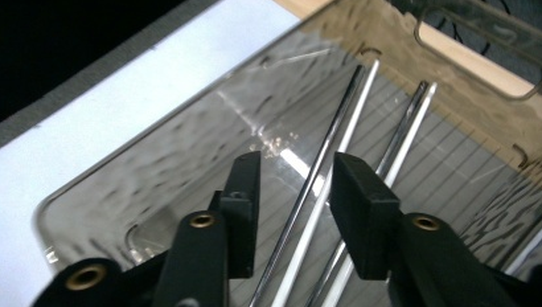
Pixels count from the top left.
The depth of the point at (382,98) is 0.231 meters.
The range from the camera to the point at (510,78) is 0.194 meters.
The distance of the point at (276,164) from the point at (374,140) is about 0.076 meters.
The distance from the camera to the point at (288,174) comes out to 0.211 meters.
